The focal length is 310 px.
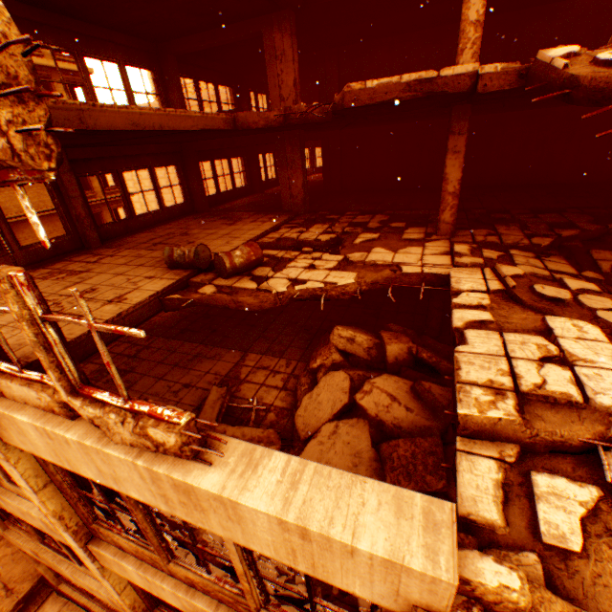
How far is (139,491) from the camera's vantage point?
2773mm

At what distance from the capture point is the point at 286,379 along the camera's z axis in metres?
7.79

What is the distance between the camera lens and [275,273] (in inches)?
251

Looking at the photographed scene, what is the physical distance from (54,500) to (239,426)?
2.84 metres

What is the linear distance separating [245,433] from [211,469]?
3704mm

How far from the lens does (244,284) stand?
599cm

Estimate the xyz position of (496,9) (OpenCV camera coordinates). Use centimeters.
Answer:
(632, -983, 1013)

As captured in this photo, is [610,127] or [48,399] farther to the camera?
[610,127]

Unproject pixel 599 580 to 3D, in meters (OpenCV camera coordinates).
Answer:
(1.98, 1.86, 2.07)

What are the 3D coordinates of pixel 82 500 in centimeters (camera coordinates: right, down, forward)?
(-318, 277, 436)

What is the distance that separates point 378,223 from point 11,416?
8.84m

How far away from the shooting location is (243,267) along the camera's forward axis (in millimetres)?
6305

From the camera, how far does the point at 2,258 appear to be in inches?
289

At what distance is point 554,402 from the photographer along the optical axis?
291 centimetres

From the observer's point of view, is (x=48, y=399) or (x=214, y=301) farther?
(x=214, y=301)

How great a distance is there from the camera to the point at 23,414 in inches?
121

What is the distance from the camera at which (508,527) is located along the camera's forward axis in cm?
235

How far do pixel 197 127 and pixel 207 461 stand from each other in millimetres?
6446

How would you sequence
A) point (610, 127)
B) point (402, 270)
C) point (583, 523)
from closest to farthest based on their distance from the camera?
point (583, 523) < point (402, 270) < point (610, 127)

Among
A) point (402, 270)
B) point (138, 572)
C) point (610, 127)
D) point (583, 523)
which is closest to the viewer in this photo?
point (583, 523)

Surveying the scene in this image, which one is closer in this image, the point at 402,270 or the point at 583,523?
the point at 583,523

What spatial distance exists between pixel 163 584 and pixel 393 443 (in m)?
3.72

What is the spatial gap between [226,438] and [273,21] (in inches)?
452
